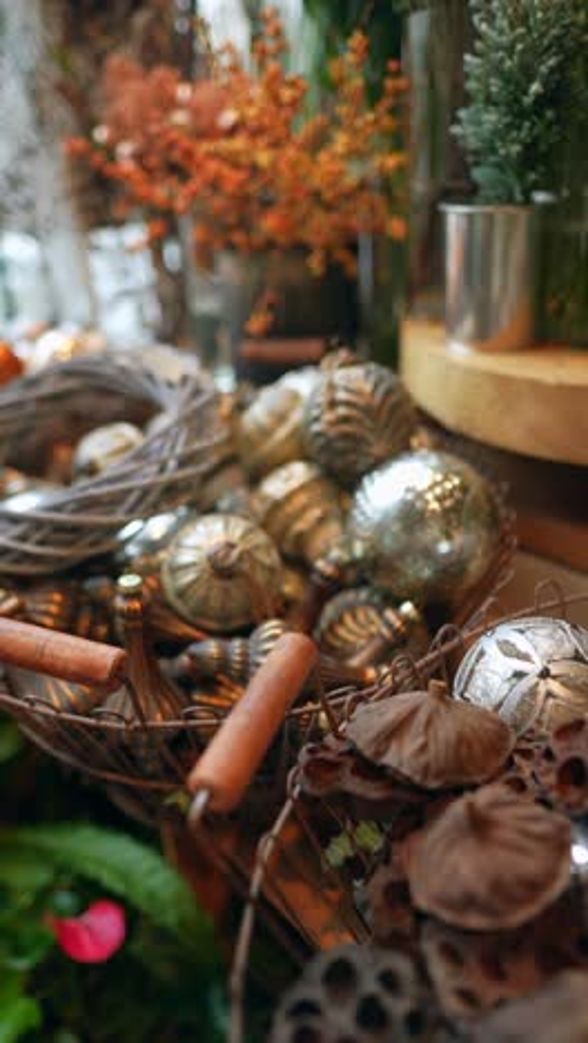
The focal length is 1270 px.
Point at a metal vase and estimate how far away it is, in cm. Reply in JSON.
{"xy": [491, 277], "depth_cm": 97.0}
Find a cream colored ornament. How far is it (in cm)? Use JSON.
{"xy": [357, 417], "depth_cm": 94.3}
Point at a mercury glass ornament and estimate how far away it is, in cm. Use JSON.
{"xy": [426, 527], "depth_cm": 85.8}
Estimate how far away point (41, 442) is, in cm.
114.3
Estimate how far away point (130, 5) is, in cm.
144.0
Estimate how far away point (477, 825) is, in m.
0.610
